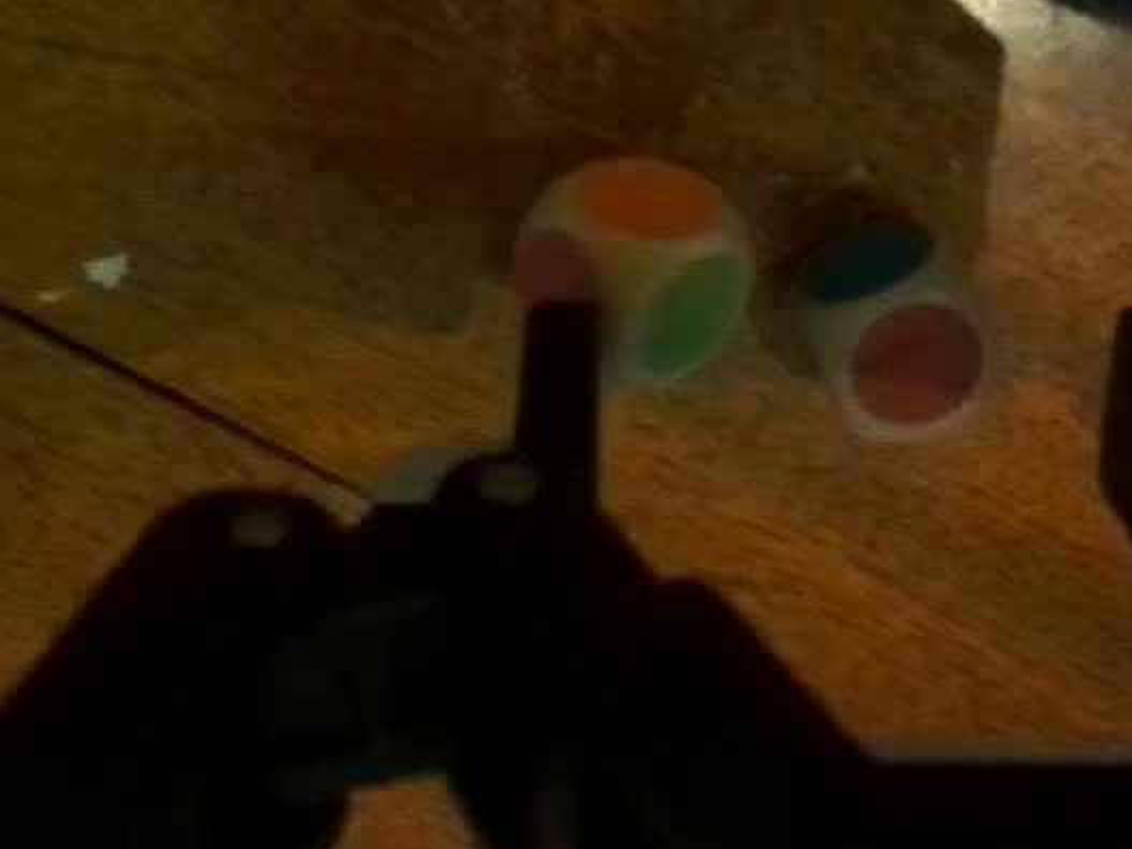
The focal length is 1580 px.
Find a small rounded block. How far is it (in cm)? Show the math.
Location: (630, 248)
Edges: (555, 180), (725, 345)
Size in the image = √((725 − 555)² + (345 − 180)²) = 237 px
Real size ≈ 2.7 cm
Depth = focal length × real size ÷ size in the image = 1580 × 2.7 ÷ 237 = 18.0 cm
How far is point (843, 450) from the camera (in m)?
0.203
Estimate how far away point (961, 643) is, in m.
0.217
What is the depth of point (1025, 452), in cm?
20.6
